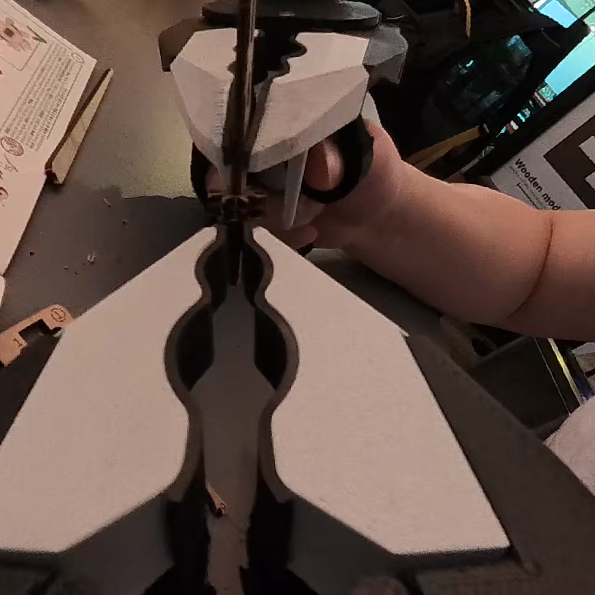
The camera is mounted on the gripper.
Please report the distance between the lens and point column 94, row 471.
roughly 7.2 centimeters

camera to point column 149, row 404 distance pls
roughly 8.1 centimeters

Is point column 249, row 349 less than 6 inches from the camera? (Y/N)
N

